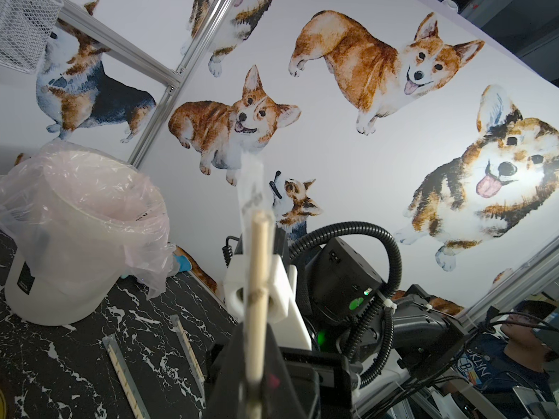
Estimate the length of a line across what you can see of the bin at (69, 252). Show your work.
True size ≈ 27.1 cm
Opposite edges: (48, 144), (101, 300)
Size in the image = √((101 − 48)² + (300 − 144)²) = 165 px
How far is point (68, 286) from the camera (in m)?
0.31
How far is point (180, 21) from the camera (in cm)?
64.1
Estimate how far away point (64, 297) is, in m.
0.38
